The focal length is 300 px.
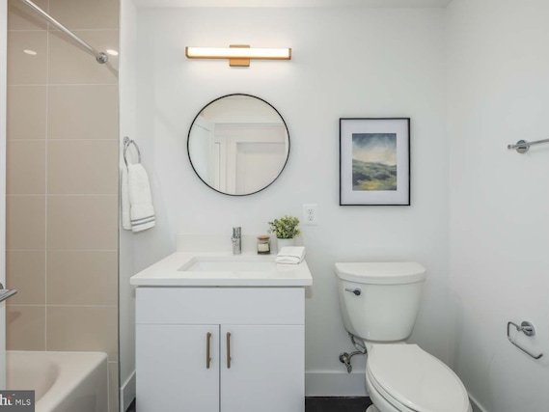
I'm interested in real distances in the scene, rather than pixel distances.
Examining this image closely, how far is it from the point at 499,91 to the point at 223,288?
1.52m

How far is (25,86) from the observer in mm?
1561

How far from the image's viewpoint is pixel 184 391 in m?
1.27

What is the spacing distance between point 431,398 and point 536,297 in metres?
0.59

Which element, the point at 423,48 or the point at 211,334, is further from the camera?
the point at 423,48

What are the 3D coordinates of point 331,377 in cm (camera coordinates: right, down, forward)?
(34, 101, 177)

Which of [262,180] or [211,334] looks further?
[262,180]

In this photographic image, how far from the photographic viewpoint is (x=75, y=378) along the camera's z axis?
137cm

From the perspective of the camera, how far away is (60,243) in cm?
160

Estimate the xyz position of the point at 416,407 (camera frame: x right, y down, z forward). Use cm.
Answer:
(49, 69, 103)

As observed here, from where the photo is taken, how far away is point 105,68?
1.59 m

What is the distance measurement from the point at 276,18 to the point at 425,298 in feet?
6.19

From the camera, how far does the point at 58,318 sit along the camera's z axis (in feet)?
5.26

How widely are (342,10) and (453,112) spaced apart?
0.88 metres

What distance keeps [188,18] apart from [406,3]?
1270mm

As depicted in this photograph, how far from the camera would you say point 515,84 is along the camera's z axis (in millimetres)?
1272

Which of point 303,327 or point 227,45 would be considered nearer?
point 303,327

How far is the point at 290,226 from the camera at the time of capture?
1696 mm

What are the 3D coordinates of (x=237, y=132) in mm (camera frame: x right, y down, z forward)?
(-215, -431, 1773)

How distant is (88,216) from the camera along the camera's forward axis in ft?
5.25

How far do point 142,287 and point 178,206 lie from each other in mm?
631
